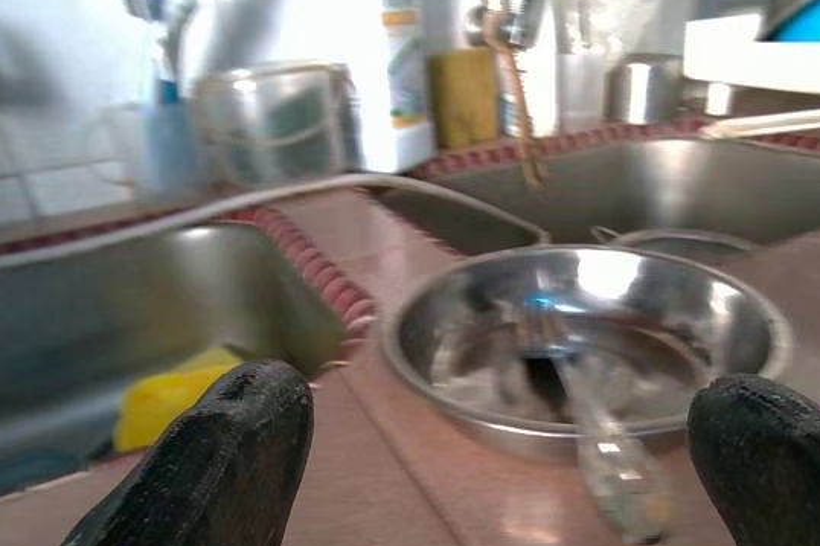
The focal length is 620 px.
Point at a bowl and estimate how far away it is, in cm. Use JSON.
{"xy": [662, 324], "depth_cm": 26.4}
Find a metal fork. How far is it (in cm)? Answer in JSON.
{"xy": [625, 481], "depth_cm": 17.8}
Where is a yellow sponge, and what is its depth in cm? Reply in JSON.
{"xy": [157, 400], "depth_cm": 44.3}
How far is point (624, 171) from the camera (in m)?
0.69
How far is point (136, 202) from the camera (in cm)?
51.5
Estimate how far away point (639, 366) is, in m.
0.25
